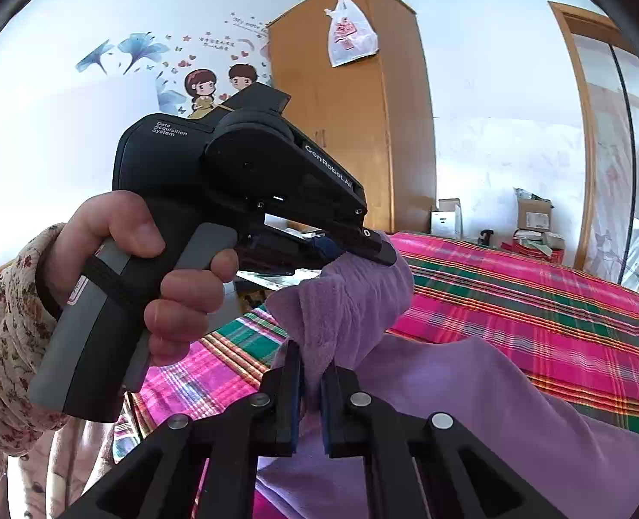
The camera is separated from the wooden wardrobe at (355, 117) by 1170 millimeters.
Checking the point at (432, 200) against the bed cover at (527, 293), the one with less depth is the bed cover at (527, 293).
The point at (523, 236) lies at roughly 1052 millimeters from the camera.
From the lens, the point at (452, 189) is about 1470 millimeters away.
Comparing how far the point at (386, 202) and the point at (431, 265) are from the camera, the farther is the point at (386, 202).
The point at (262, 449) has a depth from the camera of 60 millimeters.
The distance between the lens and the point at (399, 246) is 652 millimeters.
